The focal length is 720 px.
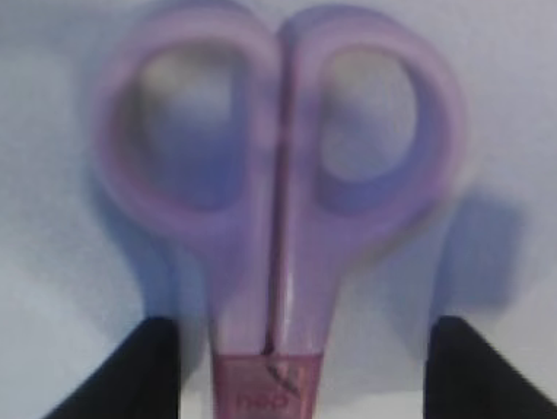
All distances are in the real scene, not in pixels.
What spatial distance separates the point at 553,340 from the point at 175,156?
0.247 feet

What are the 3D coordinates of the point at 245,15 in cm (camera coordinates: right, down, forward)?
(-0.5, -2.7, 9.8)

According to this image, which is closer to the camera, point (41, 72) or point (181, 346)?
point (41, 72)

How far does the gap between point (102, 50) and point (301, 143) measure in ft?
0.10

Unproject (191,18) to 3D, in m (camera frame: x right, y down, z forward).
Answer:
(-0.012, -0.026, 0.097)

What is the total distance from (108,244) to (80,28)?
0.04 metres

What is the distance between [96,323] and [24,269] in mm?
15

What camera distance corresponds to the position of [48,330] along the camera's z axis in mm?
122

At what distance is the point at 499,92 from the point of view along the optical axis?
0.11m

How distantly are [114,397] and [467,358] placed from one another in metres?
0.05

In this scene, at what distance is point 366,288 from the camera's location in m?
0.12

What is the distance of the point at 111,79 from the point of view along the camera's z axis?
0.10 metres

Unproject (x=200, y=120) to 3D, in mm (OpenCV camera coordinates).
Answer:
(-11, -13, 105)

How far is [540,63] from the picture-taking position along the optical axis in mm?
104

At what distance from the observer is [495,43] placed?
4.02 inches

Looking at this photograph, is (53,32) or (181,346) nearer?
(53,32)

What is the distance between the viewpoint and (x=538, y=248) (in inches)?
4.73

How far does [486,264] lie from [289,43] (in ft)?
0.17

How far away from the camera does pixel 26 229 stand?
113mm

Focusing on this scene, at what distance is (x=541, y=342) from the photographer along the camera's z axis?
5.12 inches
